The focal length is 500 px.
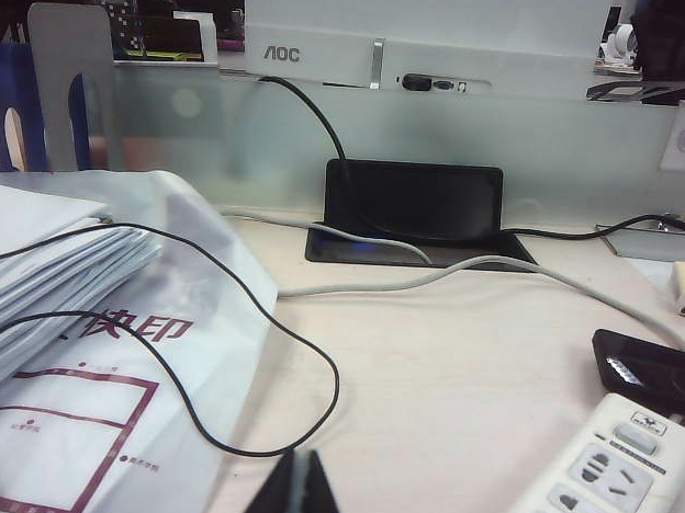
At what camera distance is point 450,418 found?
0.344 metres

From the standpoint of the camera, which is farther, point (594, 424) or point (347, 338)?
point (347, 338)

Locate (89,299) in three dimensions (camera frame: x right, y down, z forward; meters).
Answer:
(-0.180, 0.031, 0.358)

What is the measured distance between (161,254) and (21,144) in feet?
0.626

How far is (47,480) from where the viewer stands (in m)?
0.252

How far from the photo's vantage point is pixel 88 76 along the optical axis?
0.549m

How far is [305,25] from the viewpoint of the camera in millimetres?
786

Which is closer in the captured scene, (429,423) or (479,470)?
(479,470)

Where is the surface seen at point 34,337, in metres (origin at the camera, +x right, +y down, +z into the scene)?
(-0.192, 0.050, 0.315)

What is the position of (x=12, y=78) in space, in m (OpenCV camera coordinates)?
(-0.301, -0.163, 0.460)

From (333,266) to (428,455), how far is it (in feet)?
0.853

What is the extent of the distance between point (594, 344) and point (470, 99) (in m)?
0.347

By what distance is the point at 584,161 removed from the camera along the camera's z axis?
0.649 m

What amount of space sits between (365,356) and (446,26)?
55.3cm

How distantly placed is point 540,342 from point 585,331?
0.053 meters

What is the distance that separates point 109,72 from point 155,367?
414mm

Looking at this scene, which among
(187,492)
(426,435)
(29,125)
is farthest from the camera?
(29,125)

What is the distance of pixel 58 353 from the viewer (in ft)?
1.098

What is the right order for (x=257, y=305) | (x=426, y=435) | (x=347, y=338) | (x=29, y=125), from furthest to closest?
(x=29, y=125) → (x=347, y=338) → (x=257, y=305) → (x=426, y=435)

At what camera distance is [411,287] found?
0.502m

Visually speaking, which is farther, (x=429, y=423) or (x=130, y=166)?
(x=130, y=166)

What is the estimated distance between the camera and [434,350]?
0.413m

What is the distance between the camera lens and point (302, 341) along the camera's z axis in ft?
1.348
